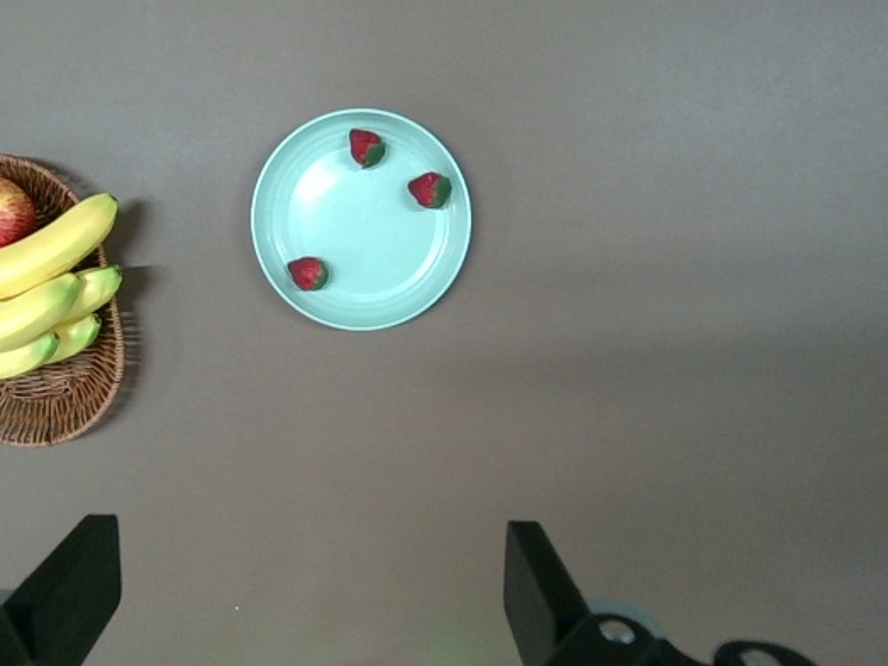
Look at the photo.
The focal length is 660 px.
**Question:** Before I pick it up, is the plate at (x=392, y=251) wider than 9.5 cm?
**Answer:** Yes

**Question:** The brown wicker basket at (x=38, y=409) and the small red strawberry at (x=309, y=273): distance, in centimetres? Leave out the unit.
**Answer:** 30.8

**Question:** The small red strawberry at (x=309, y=273) — depth, in centimetres? Leave out the unit.
**Answer:** 59.8

